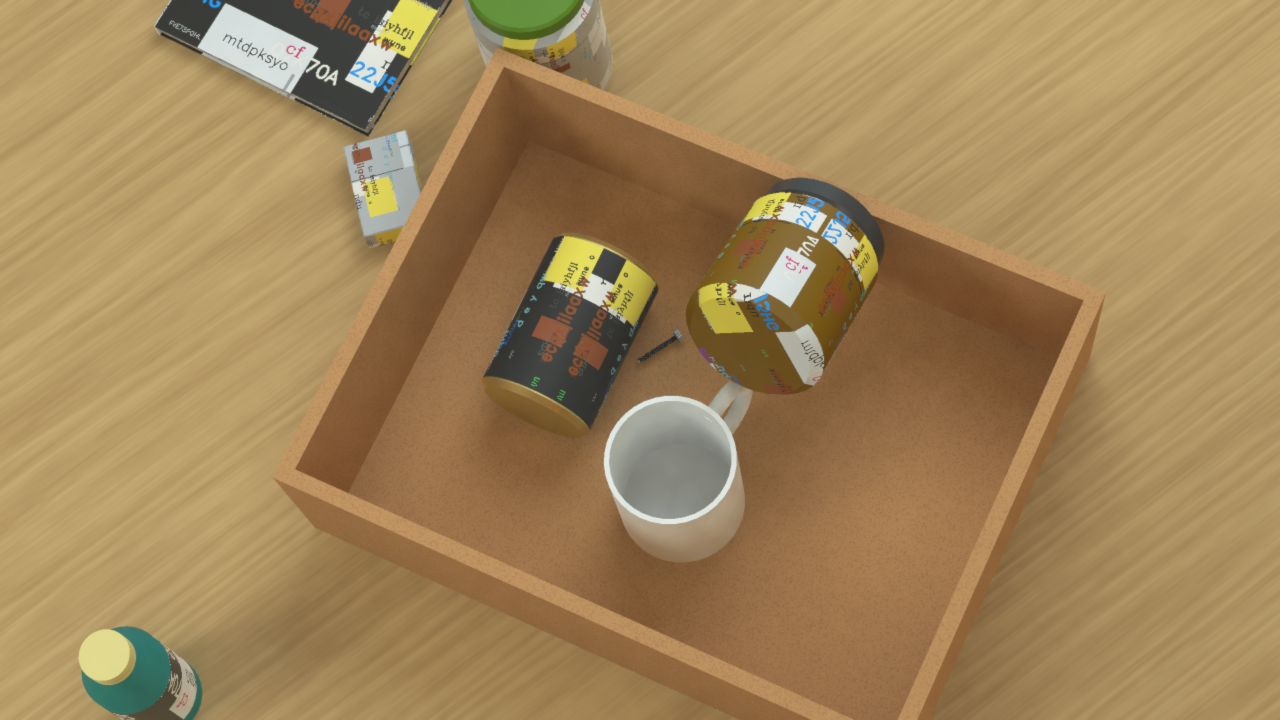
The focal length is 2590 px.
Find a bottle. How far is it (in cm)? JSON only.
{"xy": [138, 676], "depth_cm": 150.4}
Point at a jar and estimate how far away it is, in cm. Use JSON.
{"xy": [786, 286], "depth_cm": 147.6}
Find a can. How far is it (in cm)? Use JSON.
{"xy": [570, 334], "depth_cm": 157.7}
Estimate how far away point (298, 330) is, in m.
1.675
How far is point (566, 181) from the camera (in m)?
1.687
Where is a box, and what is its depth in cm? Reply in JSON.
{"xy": [383, 185], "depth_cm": 167.8}
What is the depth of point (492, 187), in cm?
166.5
